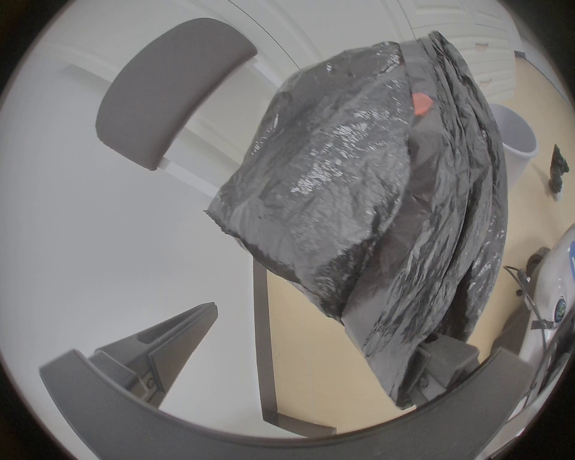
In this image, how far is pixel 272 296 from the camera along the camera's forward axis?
2.359 ft

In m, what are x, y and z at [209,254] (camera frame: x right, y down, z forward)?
(-0.309, 0.095, 0.579)

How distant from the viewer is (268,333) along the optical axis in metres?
0.636

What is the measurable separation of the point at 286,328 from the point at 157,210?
2.264ft

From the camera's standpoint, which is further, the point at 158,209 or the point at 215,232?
the point at 215,232

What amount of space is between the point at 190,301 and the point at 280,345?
42.5 centimetres

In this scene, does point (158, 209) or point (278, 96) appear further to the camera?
point (158, 209)

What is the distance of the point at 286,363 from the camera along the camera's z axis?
0.537 meters

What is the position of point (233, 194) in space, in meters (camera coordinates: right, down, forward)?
(-0.096, -0.065, 0.269)

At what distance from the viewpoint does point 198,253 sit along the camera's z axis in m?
0.540

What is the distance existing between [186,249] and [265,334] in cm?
49.9

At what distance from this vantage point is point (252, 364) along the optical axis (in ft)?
1.643

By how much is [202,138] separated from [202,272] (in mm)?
494

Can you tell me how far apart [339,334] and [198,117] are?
0.887 m

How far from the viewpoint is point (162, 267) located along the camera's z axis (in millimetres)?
411

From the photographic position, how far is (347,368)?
15.76 inches

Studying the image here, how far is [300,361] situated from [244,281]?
0.417m

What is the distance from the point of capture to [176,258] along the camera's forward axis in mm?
462

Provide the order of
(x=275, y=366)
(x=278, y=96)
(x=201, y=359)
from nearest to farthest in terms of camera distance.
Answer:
1. (x=278, y=96)
2. (x=201, y=359)
3. (x=275, y=366)

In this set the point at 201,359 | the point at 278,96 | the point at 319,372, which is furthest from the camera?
the point at 319,372

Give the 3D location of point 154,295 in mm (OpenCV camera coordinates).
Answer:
(-401, 197, 359)

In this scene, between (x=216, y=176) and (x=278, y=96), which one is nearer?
(x=278, y=96)

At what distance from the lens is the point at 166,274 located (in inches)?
16.29
